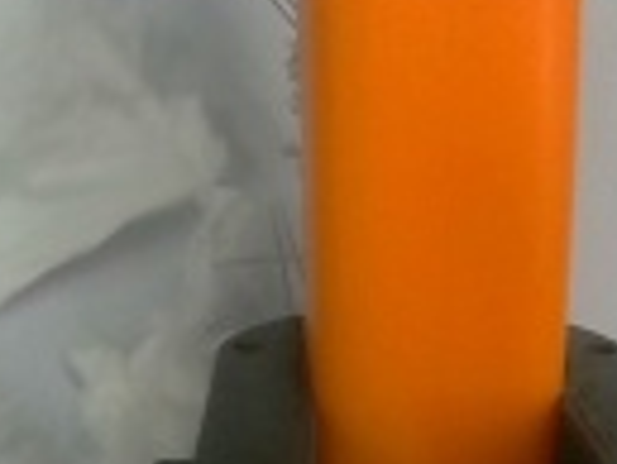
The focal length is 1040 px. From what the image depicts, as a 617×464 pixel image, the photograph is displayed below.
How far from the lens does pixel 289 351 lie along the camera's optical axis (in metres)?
0.10

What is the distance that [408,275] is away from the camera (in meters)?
0.08

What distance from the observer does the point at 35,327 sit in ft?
0.55

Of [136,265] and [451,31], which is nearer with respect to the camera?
[451,31]

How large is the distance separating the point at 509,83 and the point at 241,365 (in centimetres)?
3.7

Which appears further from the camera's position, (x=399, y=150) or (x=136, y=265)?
(x=136, y=265)

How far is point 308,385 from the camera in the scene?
0.308 ft

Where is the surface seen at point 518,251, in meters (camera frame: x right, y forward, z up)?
(0.017, 0.084, -0.002)

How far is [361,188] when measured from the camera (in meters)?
0.08

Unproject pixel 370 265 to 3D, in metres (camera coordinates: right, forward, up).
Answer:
(0.005, 0.085, -0.003)

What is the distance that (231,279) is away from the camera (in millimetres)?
173

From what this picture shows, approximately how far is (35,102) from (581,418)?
0.12 meters

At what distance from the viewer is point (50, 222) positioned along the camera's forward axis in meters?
0.17

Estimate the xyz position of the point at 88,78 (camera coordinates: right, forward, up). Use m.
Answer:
(-0.037, 0.178, 0.025)

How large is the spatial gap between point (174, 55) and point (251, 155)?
2.2cm

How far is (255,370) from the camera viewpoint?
9.6cm

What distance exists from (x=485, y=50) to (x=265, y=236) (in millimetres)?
97

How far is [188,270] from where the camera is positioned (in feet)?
0.56

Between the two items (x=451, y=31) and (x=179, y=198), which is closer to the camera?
(x=451, y=31)

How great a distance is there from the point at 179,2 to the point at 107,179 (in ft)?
0.12
